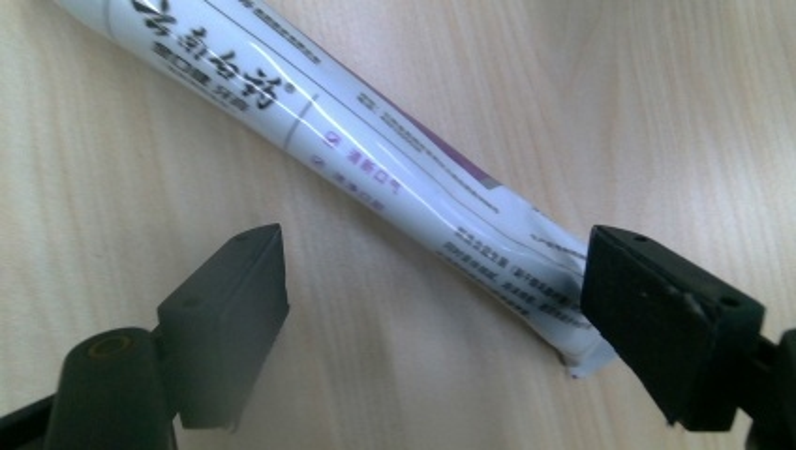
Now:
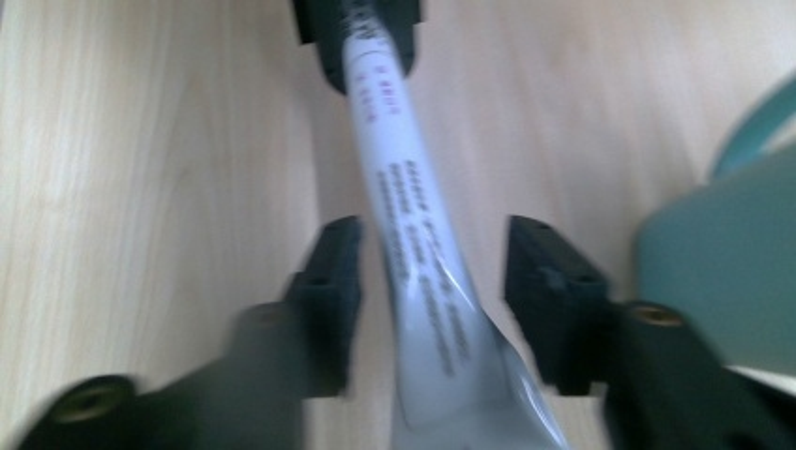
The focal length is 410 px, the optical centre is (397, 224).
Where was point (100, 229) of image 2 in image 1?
out of view
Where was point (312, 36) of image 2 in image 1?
moved
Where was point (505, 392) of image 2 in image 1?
moved
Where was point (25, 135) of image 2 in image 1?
out of view
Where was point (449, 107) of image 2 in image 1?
out of view
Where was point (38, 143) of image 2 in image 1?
out of view
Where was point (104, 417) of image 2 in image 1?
on the gripper
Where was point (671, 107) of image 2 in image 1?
out of view
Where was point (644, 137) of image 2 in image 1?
out of view
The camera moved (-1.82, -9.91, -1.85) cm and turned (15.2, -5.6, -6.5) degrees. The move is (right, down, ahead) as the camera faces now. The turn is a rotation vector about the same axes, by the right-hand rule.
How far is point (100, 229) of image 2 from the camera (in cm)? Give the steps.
In image 1: out of view, so can't triangulate
Estimated depth ≈ 14.7 cm
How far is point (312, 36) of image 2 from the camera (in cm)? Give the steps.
In image 1: it moved, so can't triangulate
Estimated depth ≈ 13.4 cm
